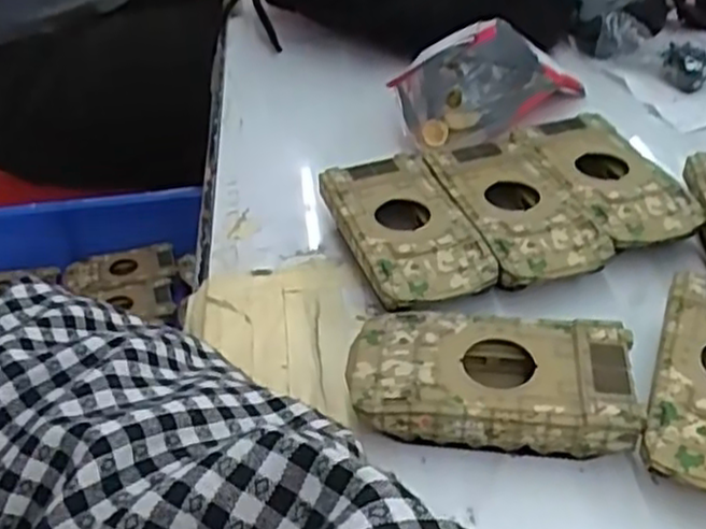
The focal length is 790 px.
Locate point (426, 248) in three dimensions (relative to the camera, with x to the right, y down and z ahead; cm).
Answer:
(3.0, -0.6, 32.8)

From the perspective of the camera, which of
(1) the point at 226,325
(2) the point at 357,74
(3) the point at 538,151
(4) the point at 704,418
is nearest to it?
(4) the point at 704,418

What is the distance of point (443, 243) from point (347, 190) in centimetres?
5.7

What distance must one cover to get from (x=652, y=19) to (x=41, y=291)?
400 millimetres

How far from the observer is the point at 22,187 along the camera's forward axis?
3.168 feet

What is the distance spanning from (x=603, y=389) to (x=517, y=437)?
0.107ft

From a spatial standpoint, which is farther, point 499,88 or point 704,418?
point 499,88

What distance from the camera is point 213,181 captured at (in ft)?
1.379

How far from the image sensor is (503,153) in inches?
14.98

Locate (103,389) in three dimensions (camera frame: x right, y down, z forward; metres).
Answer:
(-0.070, 0.035, 0.219)

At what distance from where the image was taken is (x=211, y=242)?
383mm

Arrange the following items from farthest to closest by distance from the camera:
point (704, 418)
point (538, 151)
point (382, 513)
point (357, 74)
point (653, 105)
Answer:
point (357, 74), point (653, 105), point (538, 151), point (704, 418), point (382, 513)

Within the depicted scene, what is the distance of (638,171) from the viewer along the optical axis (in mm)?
367

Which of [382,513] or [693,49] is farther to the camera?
[693,49]

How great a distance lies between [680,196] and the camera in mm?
356

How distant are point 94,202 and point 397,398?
1.560 feet

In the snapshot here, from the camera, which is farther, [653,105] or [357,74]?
[357,74]

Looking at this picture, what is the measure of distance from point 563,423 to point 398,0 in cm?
32.4

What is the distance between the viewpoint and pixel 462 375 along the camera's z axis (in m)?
0.272

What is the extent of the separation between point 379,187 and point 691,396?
6.40 inches

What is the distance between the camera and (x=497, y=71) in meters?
0.498

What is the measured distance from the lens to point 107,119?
0.886 metres

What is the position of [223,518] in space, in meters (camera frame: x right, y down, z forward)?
(-0.026, 0.052, 0.160)
